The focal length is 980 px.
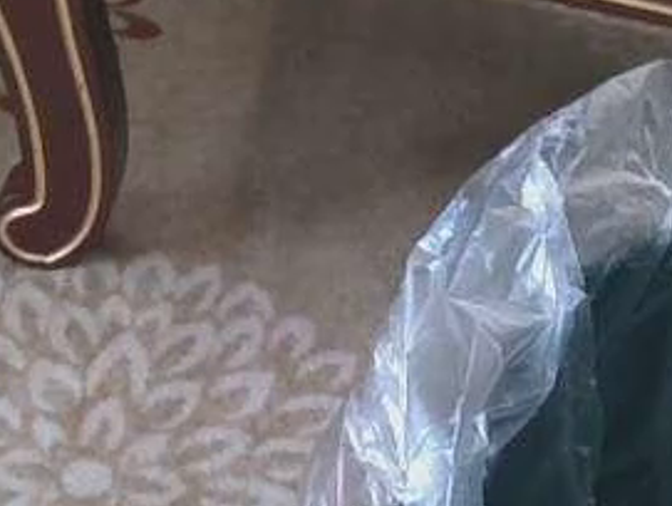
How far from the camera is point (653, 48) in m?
1.271

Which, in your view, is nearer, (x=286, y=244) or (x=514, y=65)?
(x=286, y=244)

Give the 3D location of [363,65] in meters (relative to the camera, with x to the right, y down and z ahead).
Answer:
(0.032, -0.208, 1.103)

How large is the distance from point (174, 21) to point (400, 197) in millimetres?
353

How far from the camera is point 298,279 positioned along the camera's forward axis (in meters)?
0.824

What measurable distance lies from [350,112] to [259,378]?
1.257ft

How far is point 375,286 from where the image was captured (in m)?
0.836

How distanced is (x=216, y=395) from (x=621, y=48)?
799mm

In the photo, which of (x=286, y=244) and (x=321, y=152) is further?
(x=321, y=152)

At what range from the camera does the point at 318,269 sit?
839 mm

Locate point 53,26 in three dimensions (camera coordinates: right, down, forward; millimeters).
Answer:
(-182, -146, 647)

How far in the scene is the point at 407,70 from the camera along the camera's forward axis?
3.652 ft

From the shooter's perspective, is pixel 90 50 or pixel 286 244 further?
pixel 286 244

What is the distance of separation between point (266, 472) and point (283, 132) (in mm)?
406

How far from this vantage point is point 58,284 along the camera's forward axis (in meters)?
0.773

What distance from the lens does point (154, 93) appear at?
987 mm

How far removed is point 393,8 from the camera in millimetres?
1219
